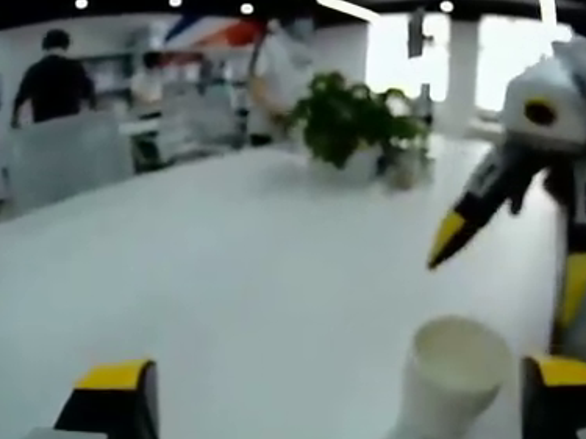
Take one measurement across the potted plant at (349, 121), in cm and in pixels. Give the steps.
True size ≈ 27.2 cm
Endpoints: (311, 154), (386, 91)
Size in the image = √((386 − 311)² + (154 − 91)²) = 98 px
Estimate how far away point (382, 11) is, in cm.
498.6
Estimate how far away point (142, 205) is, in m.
0.75
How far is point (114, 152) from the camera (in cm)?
95.0
